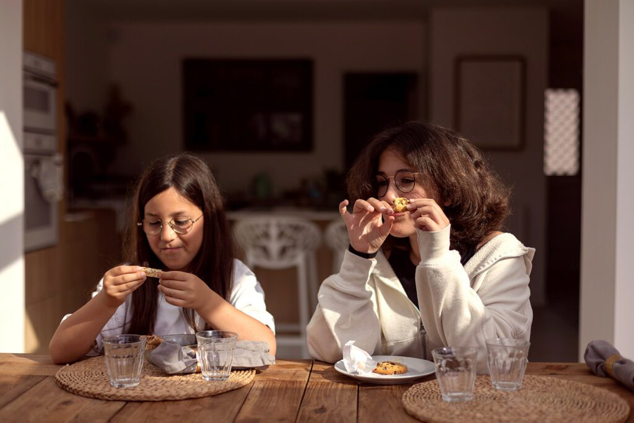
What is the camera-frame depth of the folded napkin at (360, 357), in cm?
144.8
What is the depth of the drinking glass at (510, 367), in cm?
128.6
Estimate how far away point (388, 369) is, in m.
1.45
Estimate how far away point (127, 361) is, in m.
1.33
